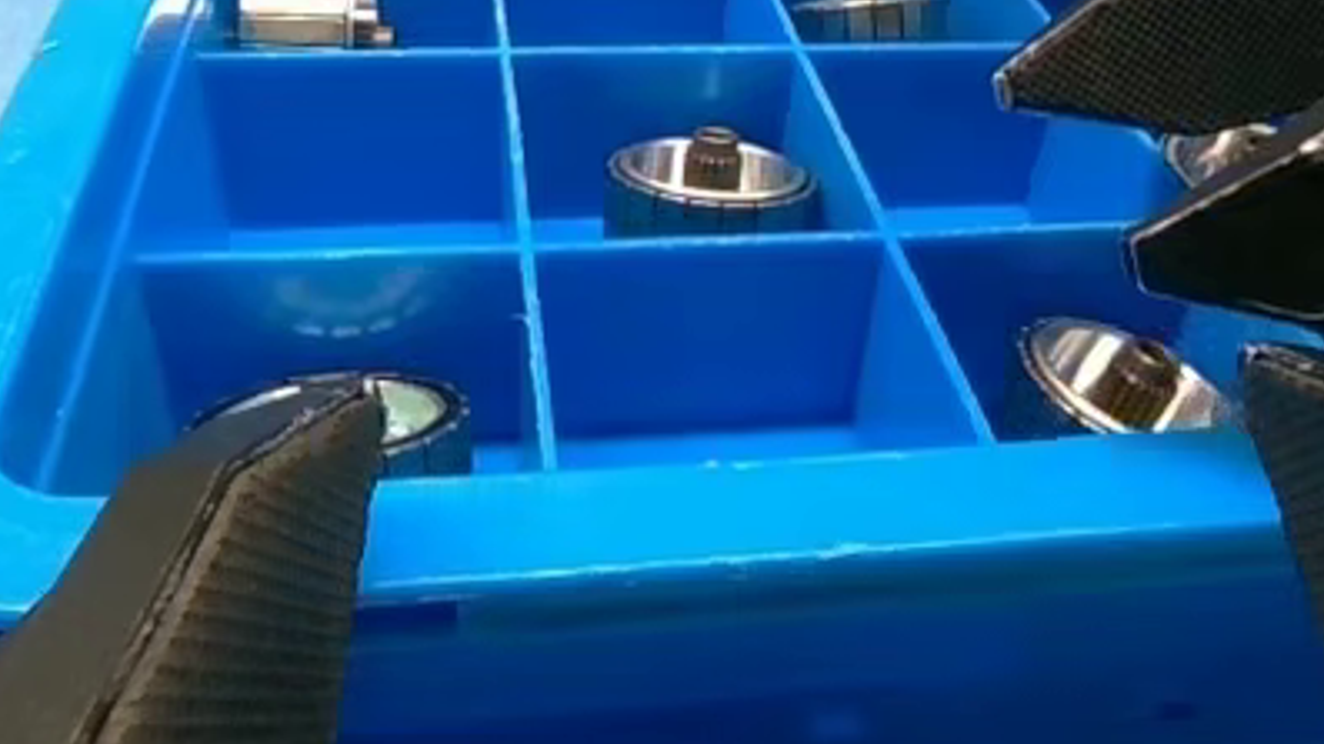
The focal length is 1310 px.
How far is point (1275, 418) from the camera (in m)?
0.098
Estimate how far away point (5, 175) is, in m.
0.146
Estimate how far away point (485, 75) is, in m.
0.220
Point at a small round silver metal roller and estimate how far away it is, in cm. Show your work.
Position in the image: (702, 185)
Edge pixels: (607, 184), (810, 178)
Apparent size = √((810 - 607)² + (184 - 178)²) = 203 px
Real size ≈ 3.3 cm
Distance from the camera = focal length · real size / apparent size = 1310 · 3.3 / 203 = 21.3 cm
